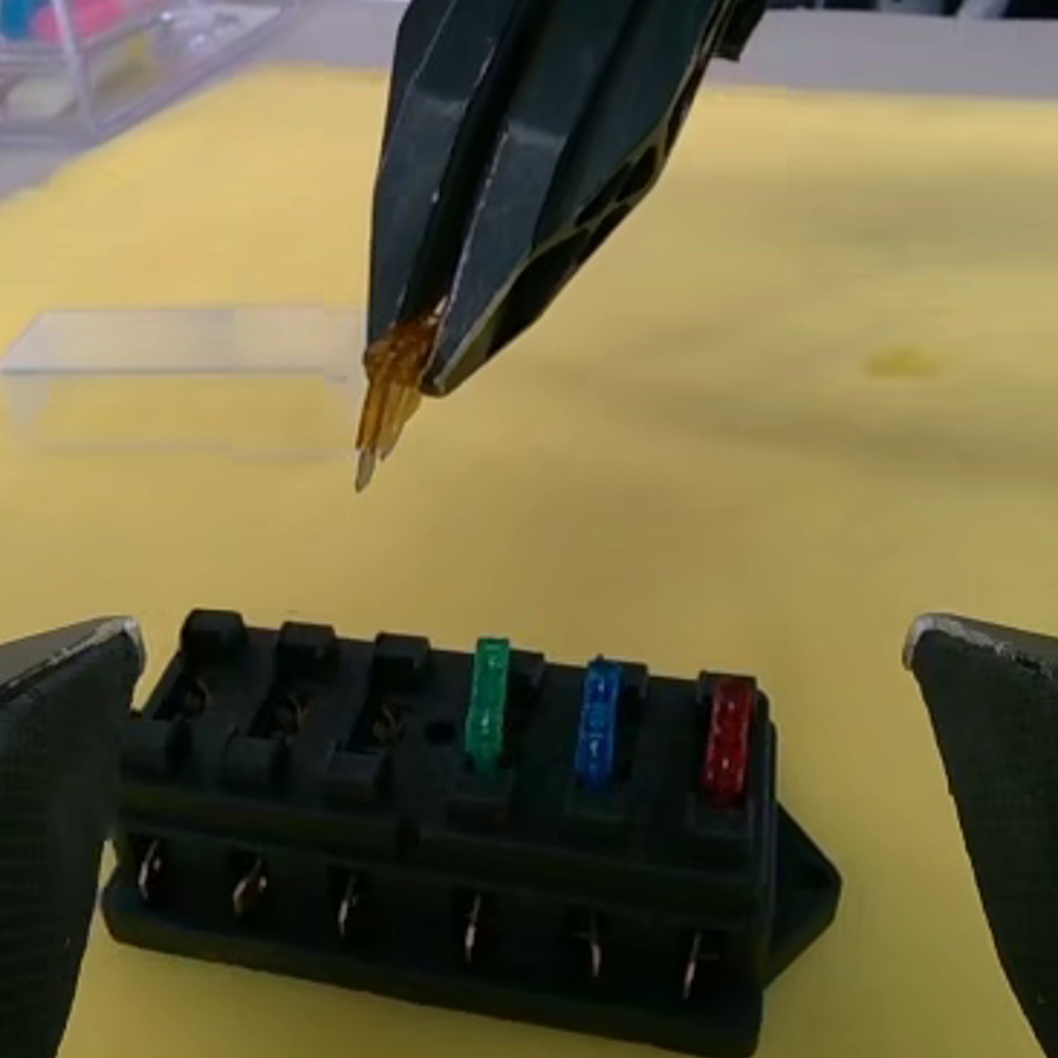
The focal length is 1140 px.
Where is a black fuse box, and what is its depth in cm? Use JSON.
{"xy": [310, 822], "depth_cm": 15.3}
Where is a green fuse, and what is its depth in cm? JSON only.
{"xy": [484, 738], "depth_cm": 15.0}
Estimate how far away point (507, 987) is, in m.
0.152
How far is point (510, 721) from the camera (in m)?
0.160
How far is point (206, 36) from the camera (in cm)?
65.0
